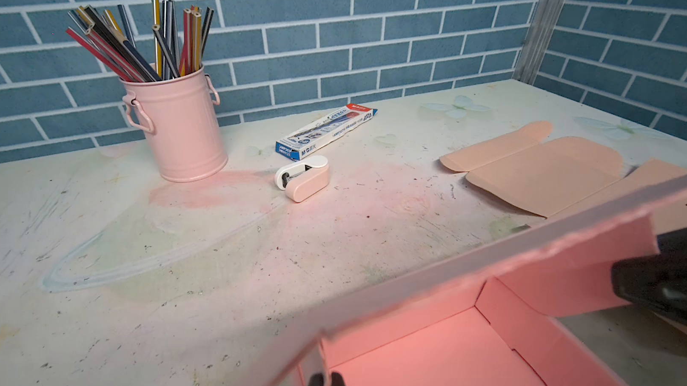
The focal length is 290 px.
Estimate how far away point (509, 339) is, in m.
0.202
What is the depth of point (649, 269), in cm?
11.2
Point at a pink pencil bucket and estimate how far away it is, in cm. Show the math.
Pixel: (177, 124)
Edge pixels: (167, 80), (185, 181)
Size in the image = sqrt((185 - 167)^2 + (181 - 80)^2) = 103 px
Physical size: about 11.7 cm
Distance from the camera = focal length * physical size / size in the image = 290 * 11.7 / 103 = 32.9 cm
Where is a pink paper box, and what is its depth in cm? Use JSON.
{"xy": [460, 366], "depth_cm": 19.5}
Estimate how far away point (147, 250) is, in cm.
29.3
